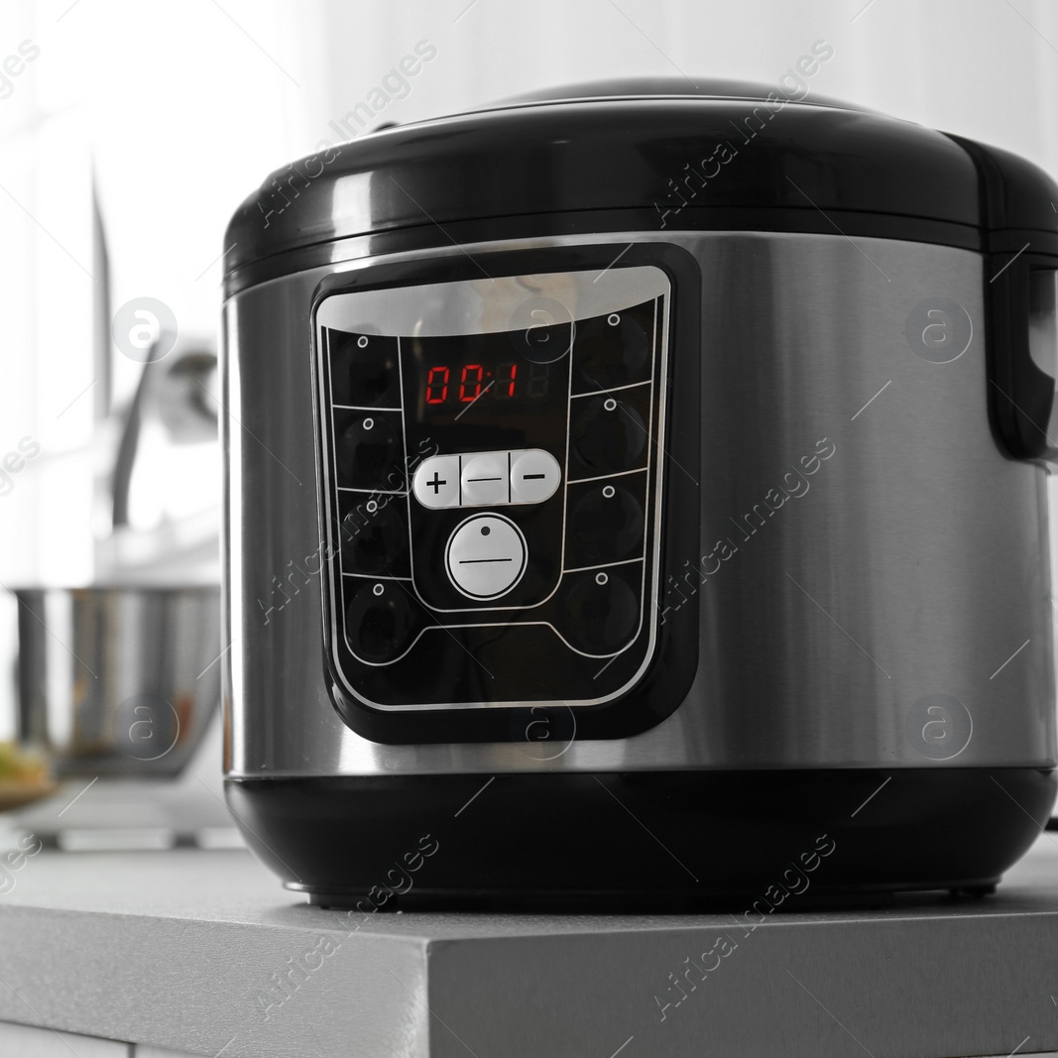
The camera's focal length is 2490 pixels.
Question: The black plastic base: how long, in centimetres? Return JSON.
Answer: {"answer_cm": 24.5}

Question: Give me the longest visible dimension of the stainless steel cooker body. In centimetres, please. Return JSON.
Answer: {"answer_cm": 25.8}

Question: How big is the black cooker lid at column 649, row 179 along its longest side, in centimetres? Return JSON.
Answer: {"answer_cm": 26.0}

